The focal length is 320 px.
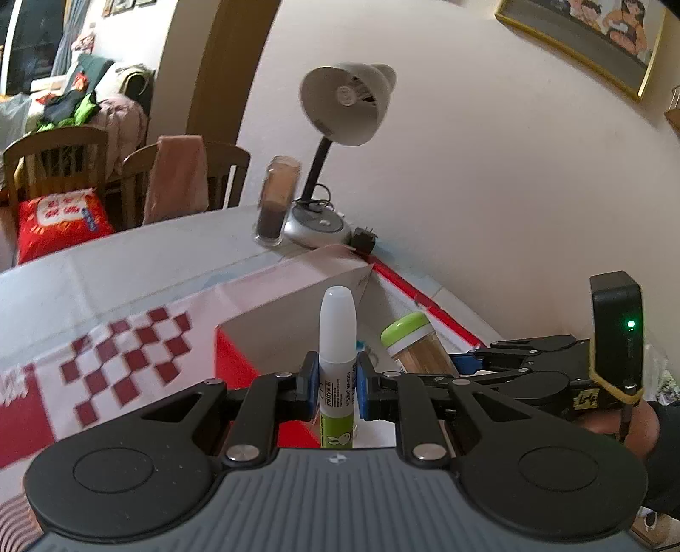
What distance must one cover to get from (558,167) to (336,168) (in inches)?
23.78

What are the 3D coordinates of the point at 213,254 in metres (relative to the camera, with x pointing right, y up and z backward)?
(-0.226, 0.052, -0.557)

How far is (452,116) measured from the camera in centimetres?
64.9

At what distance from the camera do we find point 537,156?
0.563 m

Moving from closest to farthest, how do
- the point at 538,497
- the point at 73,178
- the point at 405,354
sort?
1. the point at 538,497
2. the point at 405,354
3. the point at 73,178

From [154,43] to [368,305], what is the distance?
2.094 m

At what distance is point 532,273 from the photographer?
65.4 centimetres

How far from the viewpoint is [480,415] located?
71 millimetres

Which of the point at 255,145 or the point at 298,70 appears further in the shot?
the point at 255,145

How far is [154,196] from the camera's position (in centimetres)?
84.6

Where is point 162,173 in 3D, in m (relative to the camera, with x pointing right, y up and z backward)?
(-0.534, 0.335, -0.831)

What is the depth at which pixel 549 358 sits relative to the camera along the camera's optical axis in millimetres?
194

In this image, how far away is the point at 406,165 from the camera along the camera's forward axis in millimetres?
766

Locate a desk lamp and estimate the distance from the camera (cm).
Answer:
(340,111), 46.0 cm

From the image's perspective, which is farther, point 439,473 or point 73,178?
point 73,178

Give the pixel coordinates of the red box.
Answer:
[238,365]

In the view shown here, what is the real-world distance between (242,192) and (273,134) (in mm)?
264

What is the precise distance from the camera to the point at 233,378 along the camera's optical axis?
32.0 cm

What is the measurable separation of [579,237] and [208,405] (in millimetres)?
767
